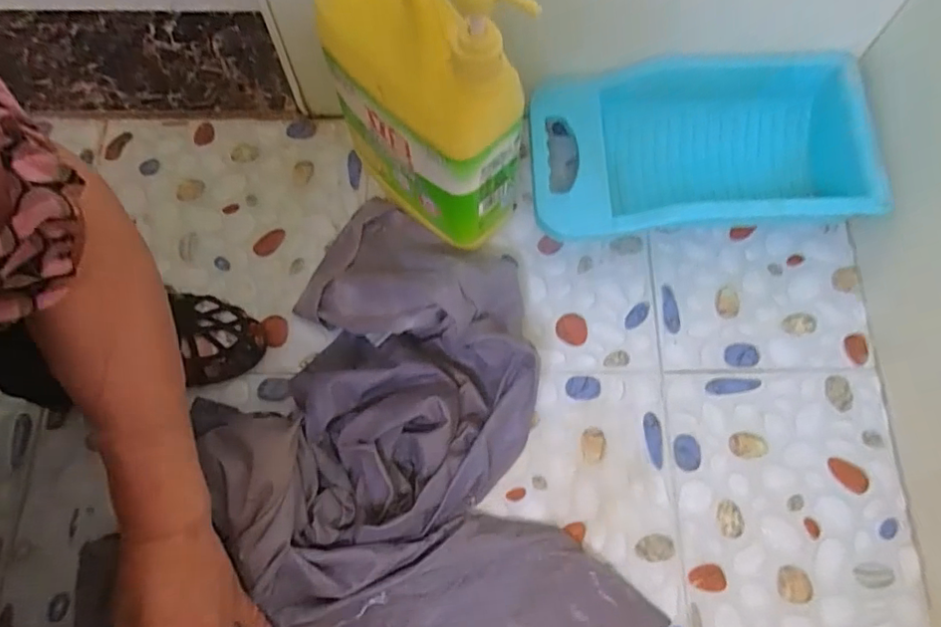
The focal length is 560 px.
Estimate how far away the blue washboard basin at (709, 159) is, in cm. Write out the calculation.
Edges: (530, 159), (875, 129)
Real span ≈ 35.6 cm
Span in pixels = √((875 − 530)² + (159 − 129)²) = 346 px
Distance from the camera = focal length × real span / span in pixels = 560 × 35.6 / 346 = 57.6 cm
